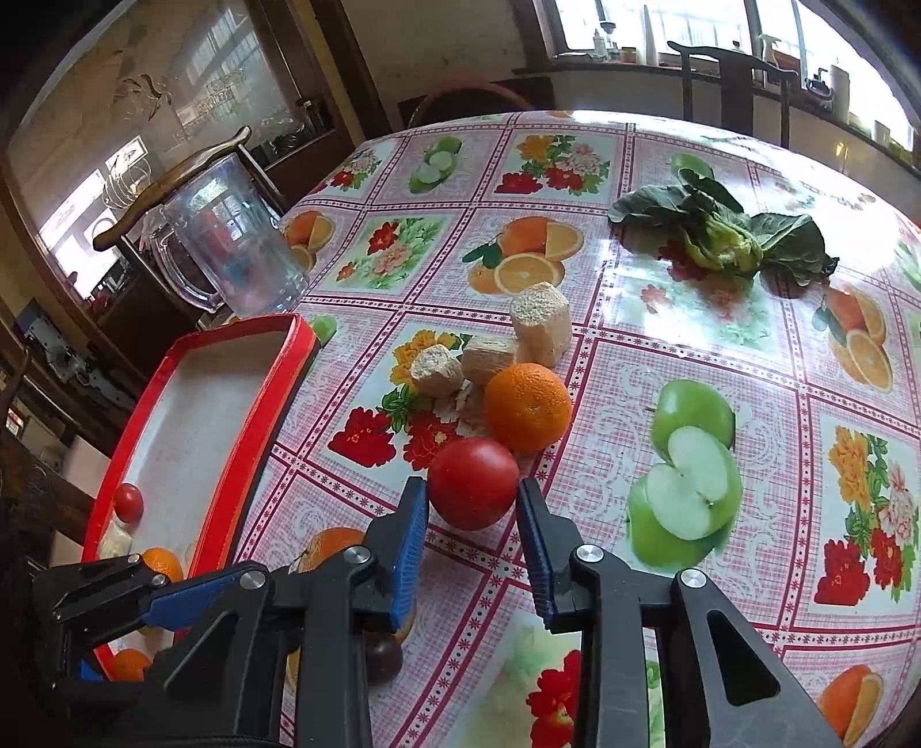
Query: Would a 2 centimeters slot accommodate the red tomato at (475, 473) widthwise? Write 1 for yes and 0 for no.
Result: 0
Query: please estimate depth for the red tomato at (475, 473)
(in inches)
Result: About 4.4 inches.
